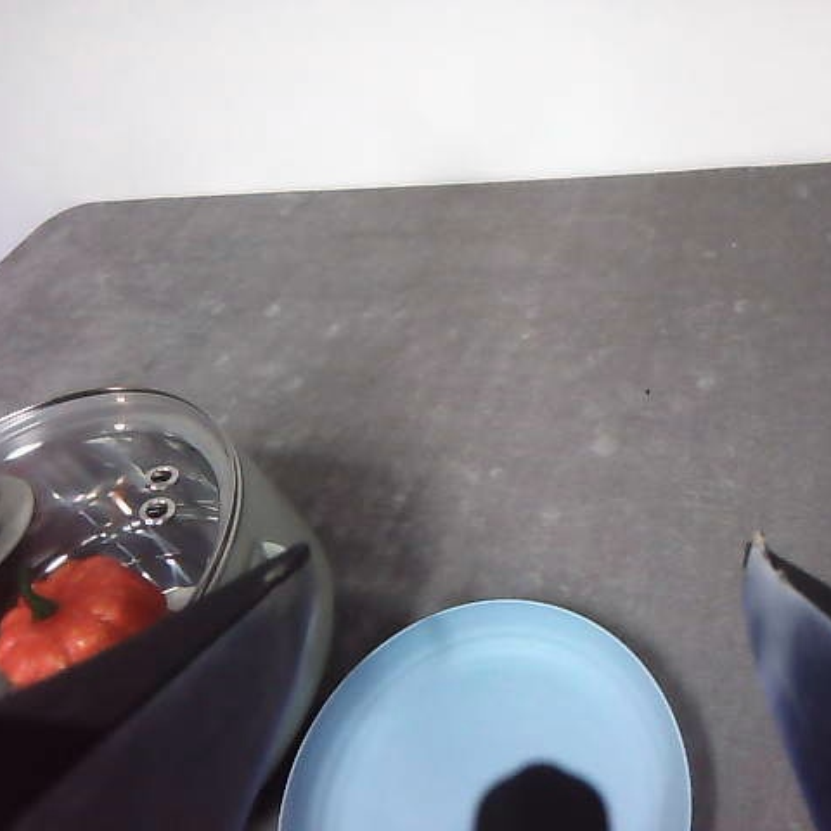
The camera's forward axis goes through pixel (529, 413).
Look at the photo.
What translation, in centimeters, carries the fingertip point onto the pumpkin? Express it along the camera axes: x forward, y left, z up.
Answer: [25.2, 22.3, -7.6]
